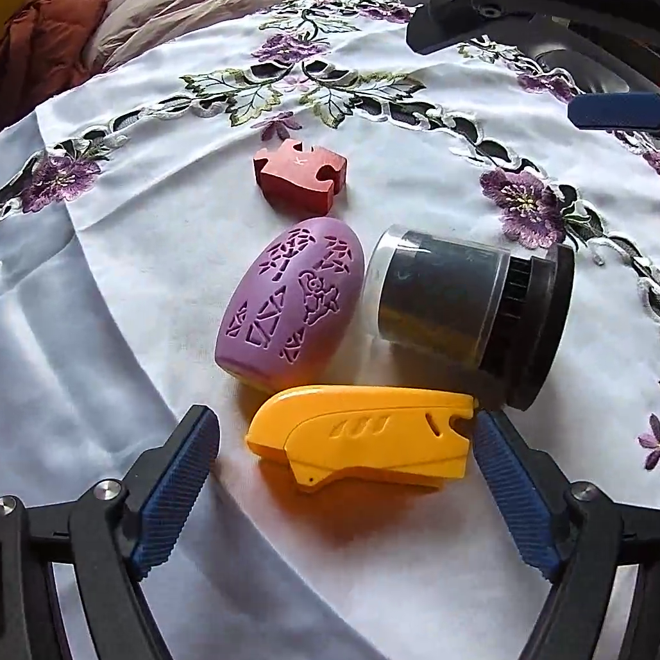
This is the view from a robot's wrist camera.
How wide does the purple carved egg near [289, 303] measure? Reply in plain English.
4.1 cm wide.

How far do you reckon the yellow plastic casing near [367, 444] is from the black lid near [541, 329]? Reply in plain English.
roughly 5.9 cm

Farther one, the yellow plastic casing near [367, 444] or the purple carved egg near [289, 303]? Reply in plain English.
Farther: the purple carved egg

